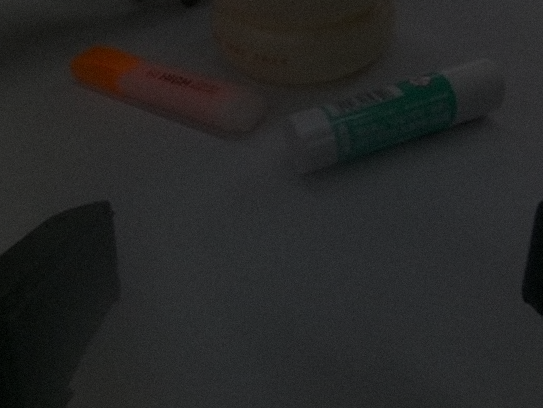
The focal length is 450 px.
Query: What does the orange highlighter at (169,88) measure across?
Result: 0.022 metres
